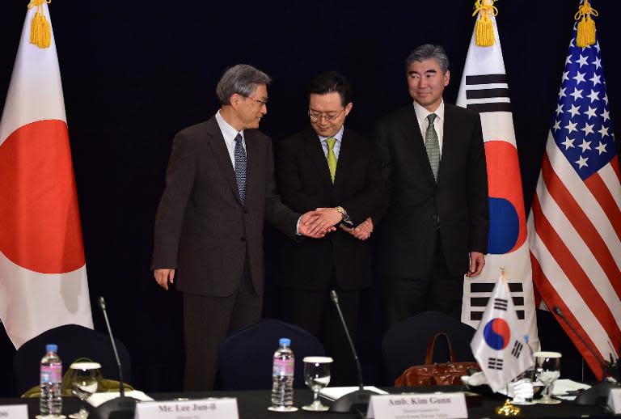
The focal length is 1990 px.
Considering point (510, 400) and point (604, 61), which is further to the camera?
point (604, 61)

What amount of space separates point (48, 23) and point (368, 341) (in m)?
2.92

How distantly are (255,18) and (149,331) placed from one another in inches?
73.0

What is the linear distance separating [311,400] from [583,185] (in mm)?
5055

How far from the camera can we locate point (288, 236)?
9.91 meters

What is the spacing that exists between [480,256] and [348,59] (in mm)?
1696

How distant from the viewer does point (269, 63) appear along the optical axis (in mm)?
11148

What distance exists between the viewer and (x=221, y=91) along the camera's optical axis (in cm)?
969

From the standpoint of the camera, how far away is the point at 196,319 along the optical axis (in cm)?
959

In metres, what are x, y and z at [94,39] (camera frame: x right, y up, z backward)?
(-1.17, 0.92, -10.77)

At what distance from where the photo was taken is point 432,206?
397 inches

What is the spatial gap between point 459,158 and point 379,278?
1676 millimetres

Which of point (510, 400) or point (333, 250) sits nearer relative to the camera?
point (510, 400)

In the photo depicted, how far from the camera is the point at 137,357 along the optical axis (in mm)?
11180

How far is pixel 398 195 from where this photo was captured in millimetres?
10164

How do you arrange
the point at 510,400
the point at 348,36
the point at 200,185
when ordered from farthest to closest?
1. the point at 348,36
2. the point at 200,185
3. the point at 510,400

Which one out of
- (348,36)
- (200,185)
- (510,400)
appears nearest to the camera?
(510,400)

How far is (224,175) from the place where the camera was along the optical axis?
9523mm

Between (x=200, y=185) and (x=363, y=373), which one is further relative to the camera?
(x=363, y=373)

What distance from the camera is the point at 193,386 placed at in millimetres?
9609

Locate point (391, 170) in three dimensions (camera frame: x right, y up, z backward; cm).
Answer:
(41, 20, -1016)

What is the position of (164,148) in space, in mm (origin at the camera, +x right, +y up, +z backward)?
(-807, 338, -11008)

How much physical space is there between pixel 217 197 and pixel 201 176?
0.42ft
